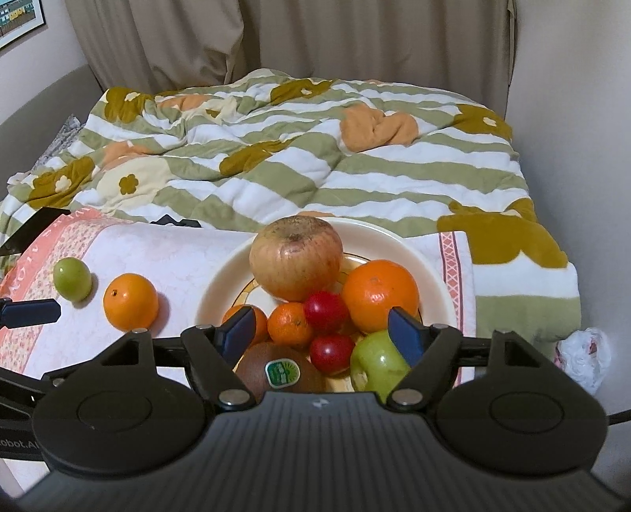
Euclidean the spot at pixel x=553, y=313–the spot at pixel x=103, y=317 (cm)	57
the spot at pixel x=480, y=89 observed depth (cm)	104
the spot at pixel x=379, y=276 vs the spot at pixel x=553, y=313 closest	spot at pixel x=379, y=276
sensor-to-spot at pixel x=103, y=317 distance (cm)	25
the spot at pixel x=398, y=98 camera distance (cm)	91
the spot at pixel x=520, y=132 / the spot at pixel x=379, y=276 distance (cm)	103
the spot at pixel x=459, y=51 camera depth (cm)	95
the spot at pixel x=520, y=132 depth estimate (cm)	84
